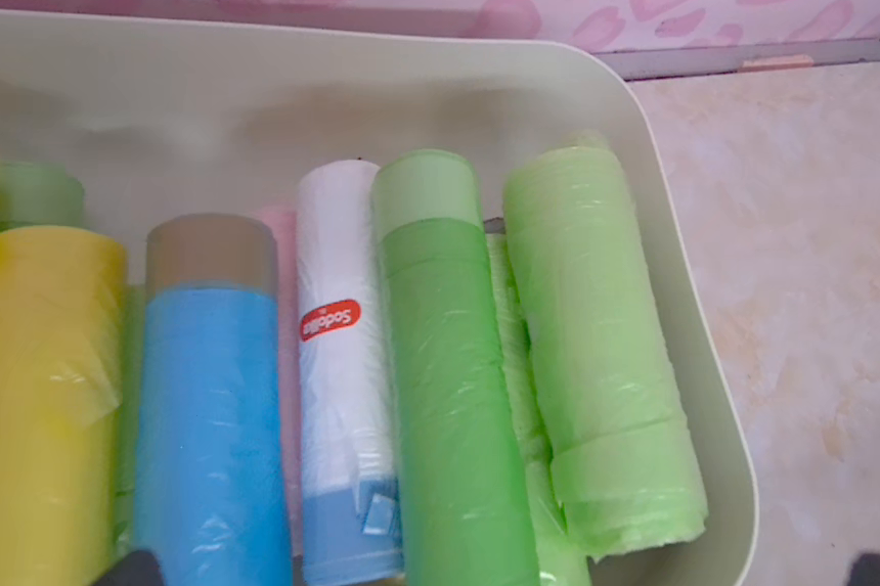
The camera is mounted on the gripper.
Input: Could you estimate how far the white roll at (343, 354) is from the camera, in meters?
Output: Depth: 0.251 meters.
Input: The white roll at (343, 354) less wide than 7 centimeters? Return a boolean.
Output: True
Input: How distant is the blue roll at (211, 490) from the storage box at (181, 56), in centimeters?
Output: It comes to 17.7 centimeters.
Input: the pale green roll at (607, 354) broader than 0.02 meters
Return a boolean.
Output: True
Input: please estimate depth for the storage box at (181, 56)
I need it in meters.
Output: The storage box at (181, 56) sits about 0.306 meters away.
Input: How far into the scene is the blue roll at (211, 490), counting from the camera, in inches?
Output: Maybe 8.7 inches.
